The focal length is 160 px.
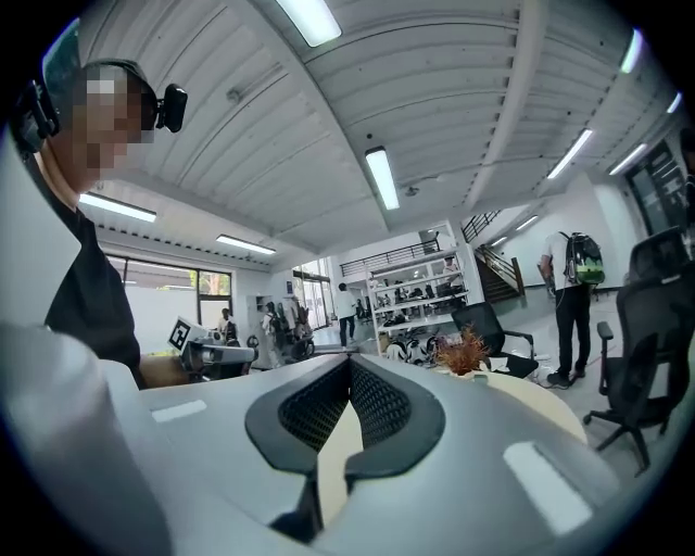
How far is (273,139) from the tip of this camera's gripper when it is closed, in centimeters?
198.1

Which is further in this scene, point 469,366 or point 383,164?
point 383,164

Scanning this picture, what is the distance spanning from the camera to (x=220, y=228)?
2529 mm

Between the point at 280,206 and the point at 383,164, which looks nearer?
the point at 383,164

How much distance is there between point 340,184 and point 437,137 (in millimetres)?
1403

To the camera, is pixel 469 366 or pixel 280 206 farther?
pixel 280 206

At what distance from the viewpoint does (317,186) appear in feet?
6.95

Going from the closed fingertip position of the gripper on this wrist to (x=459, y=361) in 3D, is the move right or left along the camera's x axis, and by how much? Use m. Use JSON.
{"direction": "right", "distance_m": 0.453}

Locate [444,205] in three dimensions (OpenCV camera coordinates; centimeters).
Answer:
(210.5, -153.4, 314.8)

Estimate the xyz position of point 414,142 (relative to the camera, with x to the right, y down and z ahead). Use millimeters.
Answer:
(782, -1588, 1567)

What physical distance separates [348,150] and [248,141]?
1016 mm

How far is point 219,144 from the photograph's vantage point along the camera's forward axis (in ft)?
3.64

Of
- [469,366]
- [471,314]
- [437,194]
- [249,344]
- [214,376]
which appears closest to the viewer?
[214,376]

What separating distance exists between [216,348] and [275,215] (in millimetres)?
2827

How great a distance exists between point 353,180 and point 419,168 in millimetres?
987

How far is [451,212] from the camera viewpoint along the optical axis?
3219 millimetres

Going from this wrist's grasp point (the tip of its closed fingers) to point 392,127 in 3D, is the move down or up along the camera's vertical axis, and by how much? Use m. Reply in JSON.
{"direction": "up", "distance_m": 1.617}

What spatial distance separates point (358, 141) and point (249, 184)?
56.81 inches

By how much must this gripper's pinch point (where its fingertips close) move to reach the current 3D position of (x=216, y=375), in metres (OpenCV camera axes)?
(-0.244, 0.137, 0.127)

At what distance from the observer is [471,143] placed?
151.3cm

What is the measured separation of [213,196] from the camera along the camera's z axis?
5.680 ft

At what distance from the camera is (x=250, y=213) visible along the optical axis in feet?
7.71

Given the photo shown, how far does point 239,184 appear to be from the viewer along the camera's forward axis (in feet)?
5.61

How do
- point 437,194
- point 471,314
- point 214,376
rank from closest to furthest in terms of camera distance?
1. point 214,376
2. point 471,314
3. point 437,194

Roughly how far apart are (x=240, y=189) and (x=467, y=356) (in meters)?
2.72

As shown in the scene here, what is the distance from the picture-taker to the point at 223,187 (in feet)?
5.44

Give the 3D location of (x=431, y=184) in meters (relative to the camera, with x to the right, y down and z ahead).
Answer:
(1.395, -1.543, 2.384)
